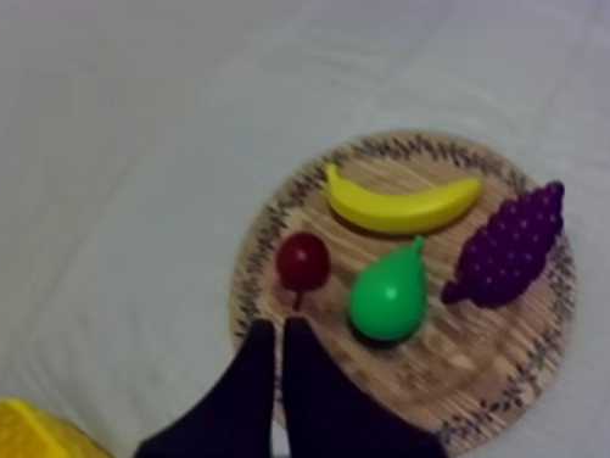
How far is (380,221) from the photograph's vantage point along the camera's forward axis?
43.5 centimetres

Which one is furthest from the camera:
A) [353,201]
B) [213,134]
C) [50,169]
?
[213,134]

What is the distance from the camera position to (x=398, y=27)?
0.582 metres

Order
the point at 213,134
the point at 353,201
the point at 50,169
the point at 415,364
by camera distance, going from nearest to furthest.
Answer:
the point at 415,364
the point at 353,201
the point at 50,169
the point at 213,134

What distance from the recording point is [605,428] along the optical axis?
317mm

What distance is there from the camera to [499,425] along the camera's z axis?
34.3cm

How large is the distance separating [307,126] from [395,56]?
5.83 inches

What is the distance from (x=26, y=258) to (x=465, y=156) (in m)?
0.524

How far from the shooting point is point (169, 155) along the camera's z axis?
0.592 meters

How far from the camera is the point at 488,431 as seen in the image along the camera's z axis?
0.343m

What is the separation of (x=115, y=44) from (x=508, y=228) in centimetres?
46.8

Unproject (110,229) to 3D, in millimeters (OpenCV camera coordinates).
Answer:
(-248, 1, 566)

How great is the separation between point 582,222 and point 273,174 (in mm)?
338

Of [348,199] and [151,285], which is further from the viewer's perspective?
[151,285]

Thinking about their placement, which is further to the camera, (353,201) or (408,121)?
(408,121)

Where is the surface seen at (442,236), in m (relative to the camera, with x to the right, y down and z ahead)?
(0.132, 0.007, 0.440)

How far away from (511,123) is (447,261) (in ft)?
0.585

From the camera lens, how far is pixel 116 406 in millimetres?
459

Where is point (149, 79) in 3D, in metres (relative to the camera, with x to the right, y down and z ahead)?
(-0.197, -0.192, 0.557)

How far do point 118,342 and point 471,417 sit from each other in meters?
0.378

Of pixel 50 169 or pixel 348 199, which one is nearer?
pixel 348 199

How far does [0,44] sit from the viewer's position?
1.289ft

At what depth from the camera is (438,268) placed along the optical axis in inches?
16.87
